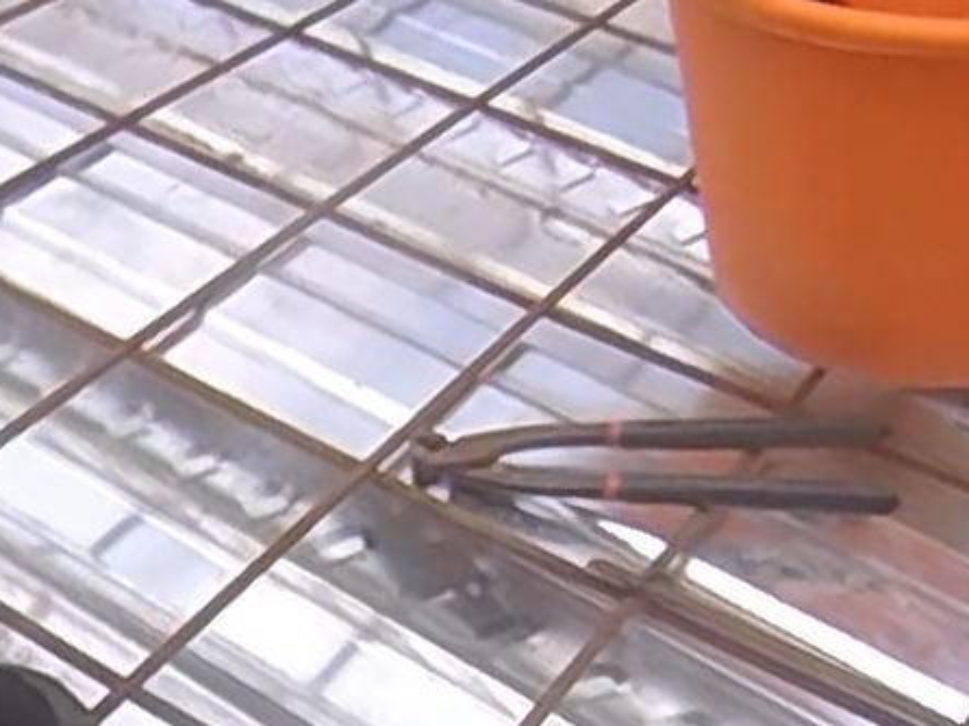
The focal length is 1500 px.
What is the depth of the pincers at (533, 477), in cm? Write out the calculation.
Edges: (413, 447), (873, 447)
Physical span ≈ 22.1 cm
Apparent span = 873 − 413 = 460 px
Depth = focal length × physical span / apparent span = 1500 × 22.1 / 460 = 72.1 cm
